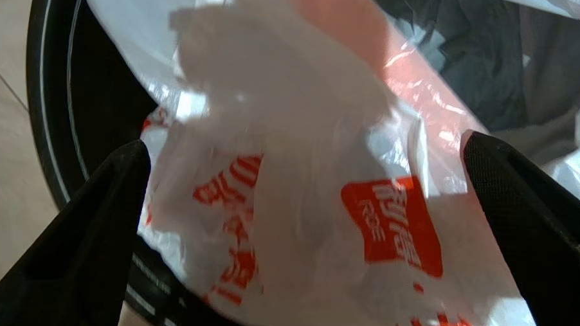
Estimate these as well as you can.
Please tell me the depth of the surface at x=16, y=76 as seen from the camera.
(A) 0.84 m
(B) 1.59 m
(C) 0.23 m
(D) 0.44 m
D
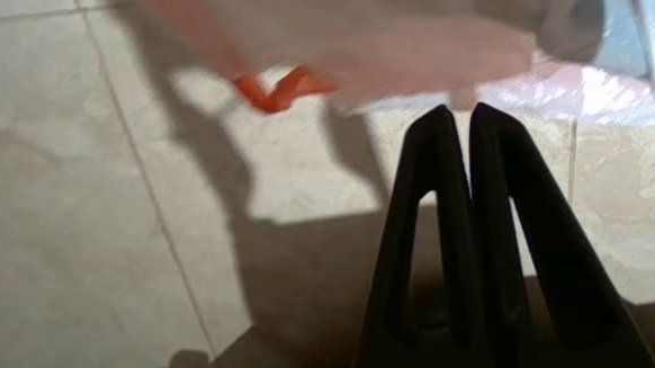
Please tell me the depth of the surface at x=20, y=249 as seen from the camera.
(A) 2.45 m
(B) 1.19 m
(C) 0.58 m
C
